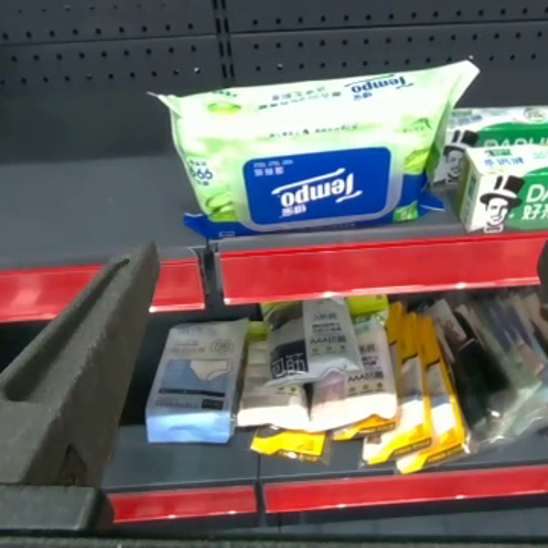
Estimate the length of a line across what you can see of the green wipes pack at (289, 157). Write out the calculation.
True size ≈ 17.6 cm
Edges: (185, 169), (442, 140)
Size in the image = √((442 − 185)² + (169 − 140)²) = 259 px
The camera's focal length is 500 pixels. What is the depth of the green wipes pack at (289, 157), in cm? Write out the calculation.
Distance from the camera = focal length × true size / size in the image = 500 × 17.6 / 259 = 34.0 cm
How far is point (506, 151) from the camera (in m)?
0.366
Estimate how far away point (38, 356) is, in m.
0.089
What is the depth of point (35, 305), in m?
0.373
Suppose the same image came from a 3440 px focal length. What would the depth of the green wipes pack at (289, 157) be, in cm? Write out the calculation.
Distance from the camera = focal length × true size / size in the image = 3440 × 17.6 / 259 = 233.8 cm
